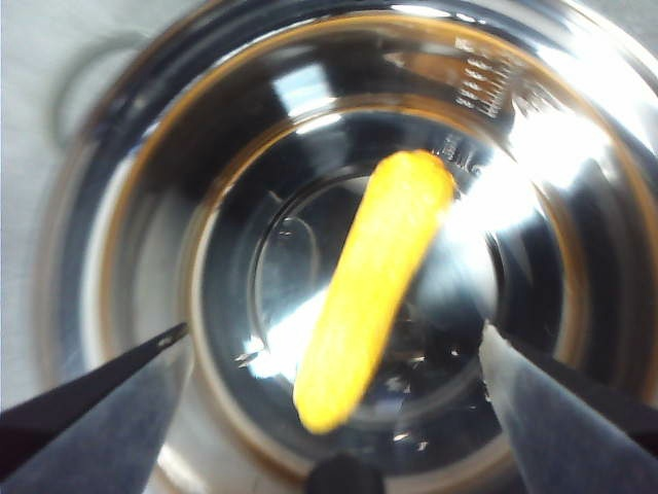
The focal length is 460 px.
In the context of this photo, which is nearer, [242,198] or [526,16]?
[526,16]

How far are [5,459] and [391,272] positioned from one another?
15.6cm

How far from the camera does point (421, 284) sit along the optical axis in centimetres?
24.7

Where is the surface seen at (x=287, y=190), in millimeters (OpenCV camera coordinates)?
(-28, -30, 256)

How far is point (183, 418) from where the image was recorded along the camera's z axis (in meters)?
0.20

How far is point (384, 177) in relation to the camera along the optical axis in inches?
8.39

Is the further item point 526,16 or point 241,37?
point 241,37

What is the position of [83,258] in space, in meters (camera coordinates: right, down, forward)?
(-0.095, 0.005, 0.175)

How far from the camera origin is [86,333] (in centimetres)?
17.1

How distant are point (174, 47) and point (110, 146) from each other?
0.153ft

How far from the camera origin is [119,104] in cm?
18.4

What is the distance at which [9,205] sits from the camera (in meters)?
0.33

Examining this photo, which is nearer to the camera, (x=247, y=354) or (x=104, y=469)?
(x=104, y=469)

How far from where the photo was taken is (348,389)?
0.655 ft

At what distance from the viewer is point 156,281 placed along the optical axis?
211mm

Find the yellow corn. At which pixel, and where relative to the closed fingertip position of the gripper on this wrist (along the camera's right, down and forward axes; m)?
[372, 282], offset (0.016, -0.010, 0.069)

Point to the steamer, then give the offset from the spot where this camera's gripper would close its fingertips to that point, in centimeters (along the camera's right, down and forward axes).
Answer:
[122,207], offset (-8.6, -4.1, 5.3)

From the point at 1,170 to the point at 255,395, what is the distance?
0.25 m
